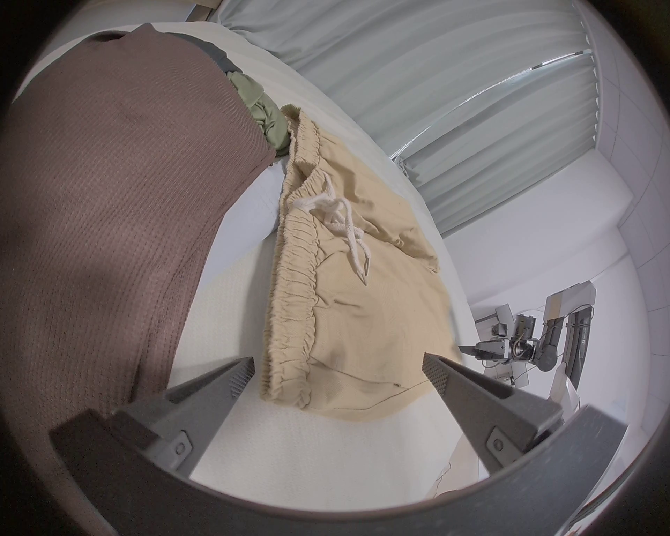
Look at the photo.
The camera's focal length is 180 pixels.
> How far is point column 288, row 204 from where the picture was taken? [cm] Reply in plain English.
It's roughly 13.8 centimeters from the lens.
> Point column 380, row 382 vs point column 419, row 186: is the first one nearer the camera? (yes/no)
yes
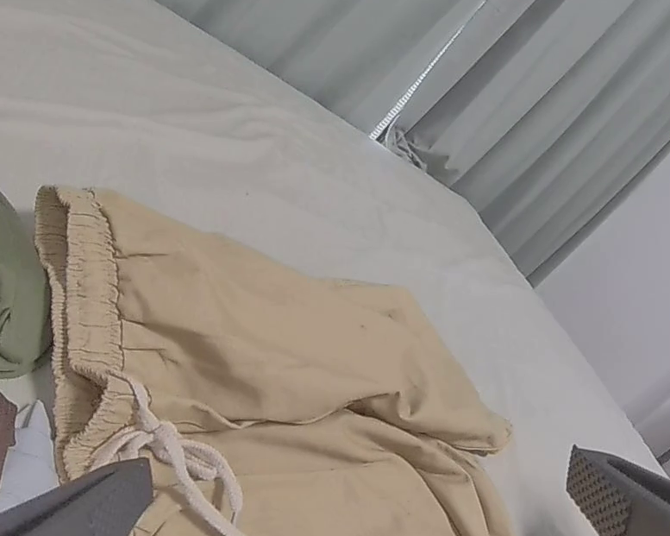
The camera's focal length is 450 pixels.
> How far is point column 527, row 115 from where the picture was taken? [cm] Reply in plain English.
It's roughly 154.3 centimeters from the lens.
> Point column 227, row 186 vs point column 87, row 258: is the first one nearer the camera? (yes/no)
no
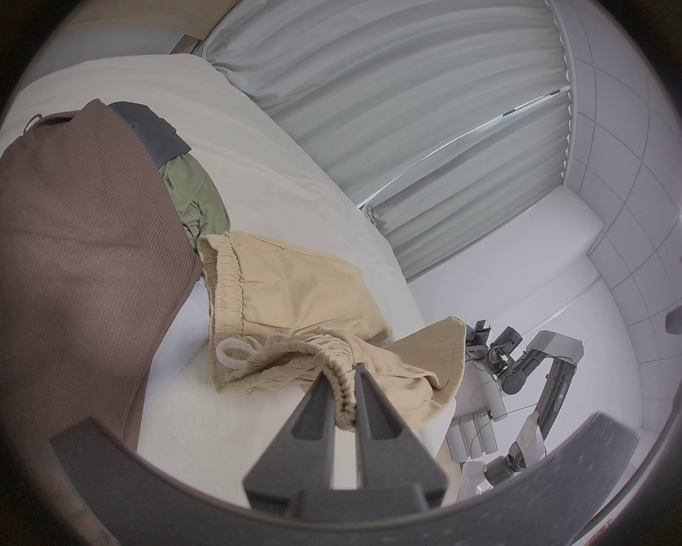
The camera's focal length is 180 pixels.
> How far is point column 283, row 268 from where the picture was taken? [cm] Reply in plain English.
It's roughly 26.8 centimeters from the lens.
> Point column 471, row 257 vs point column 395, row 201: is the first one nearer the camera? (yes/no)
no
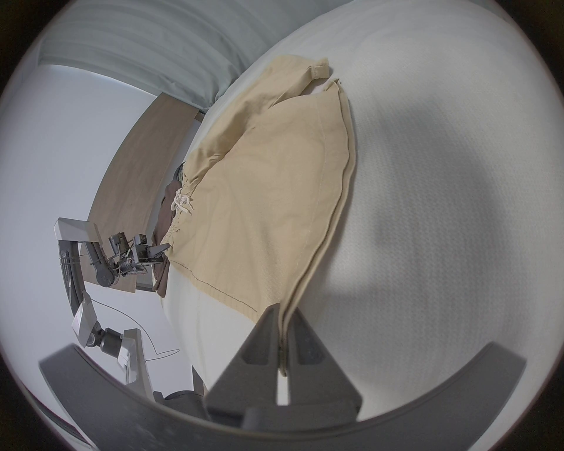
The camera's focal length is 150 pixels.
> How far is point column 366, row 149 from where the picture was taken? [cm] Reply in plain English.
It's roughly 8.8 centimeters from the lens.
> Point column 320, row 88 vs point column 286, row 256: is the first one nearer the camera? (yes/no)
no
